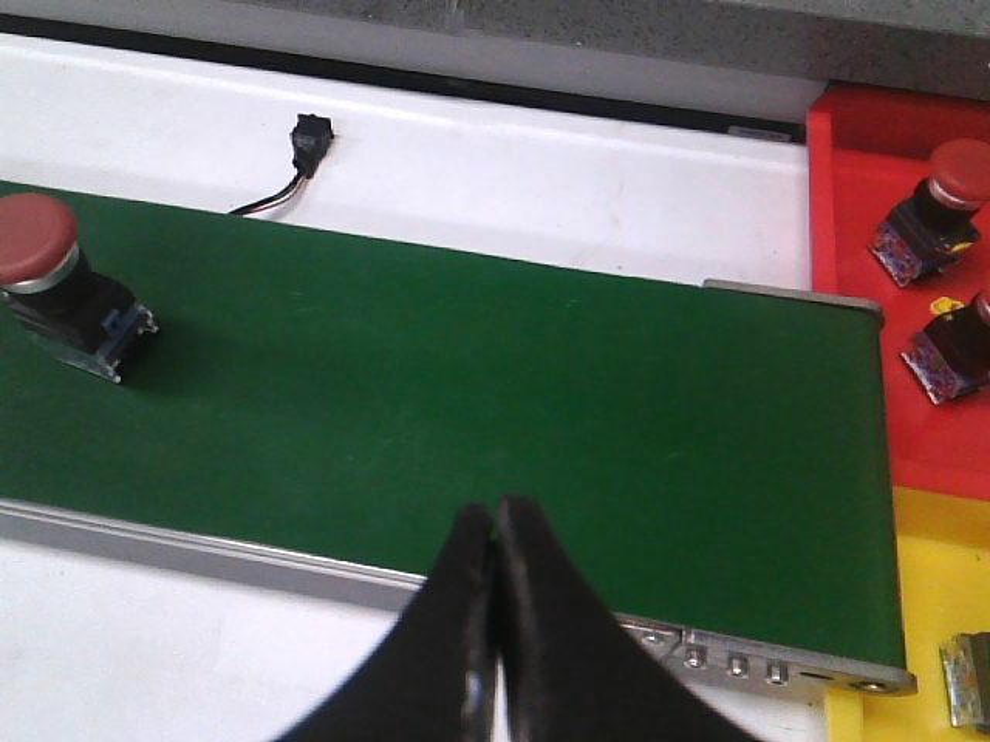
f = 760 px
Operator: To shift the view from the green conveyor belt located at (334, 387) toward the red cap located at (39, 228), should the camera pan right or left?
Robot: left
Operator: If I poke the right side of the green conveyor belt located at (334, 387), as seen in the image, does it move closer to the red cap located at (39, 228)?
Robot: yes
Operator: Does the right half of the photo contain more or less of the red tray located at (874, 138) than the left half?
Robot: more
Operator: If you pan a magnifier downward starting at the photo's top edge, which of the green conveyor belt located at (334, 387) or the red cap located at (39, 228) does it pass over first?
Robot: the red cap
Operator: Suppose the photo fades out column by column, beginning on the right. Is the red tray located at (874, 138) gone before the middle of the picture?
Robot: yes
Operator: If a marble started at the yellow tray located at (944, 532) and rolled straight toward the left edge of the photo, would it cross the photo's centre line?
Robot: yes
